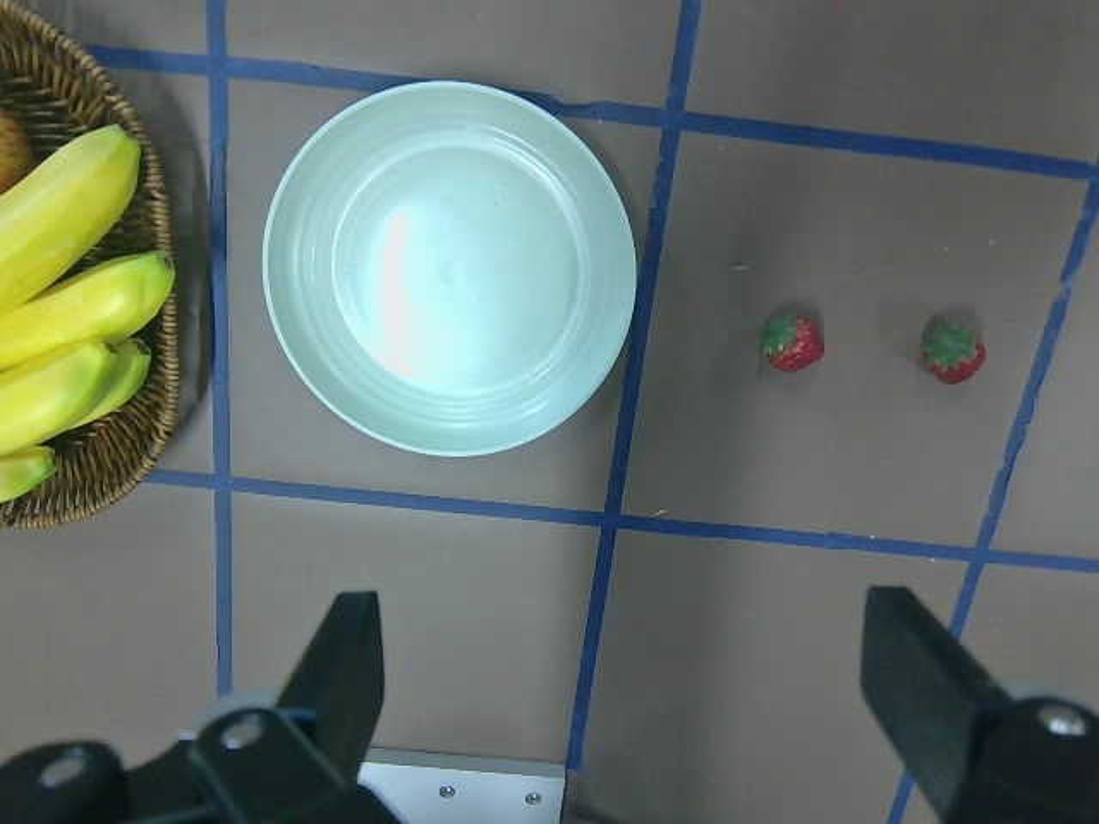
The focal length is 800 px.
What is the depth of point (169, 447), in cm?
47.9
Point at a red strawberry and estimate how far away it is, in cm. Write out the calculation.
Pixel: (792, 335)
Endpoints: (766, 354), (818, 328)
Apparent size = √((818 - 766)² + (354 - 328)²) = 58 px
Physical size ≈ 3.1 cm
Distance from the camera = focal length · physical size / apparent size = 800 · 3.1 / 58 = 42.8 cm
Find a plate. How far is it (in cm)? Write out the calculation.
Pixel: (452, 265)
Endpoints: (263, 267), (636, 267)
Apparent size = 636 - 263 = 373 px
Physical size ≈ 19.6 cm
Distance from the camera = focal length · physical size / apparent size = 800 · 19.6 / 373 = 42.0 cm
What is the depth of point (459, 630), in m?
0.524
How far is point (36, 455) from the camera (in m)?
0.419
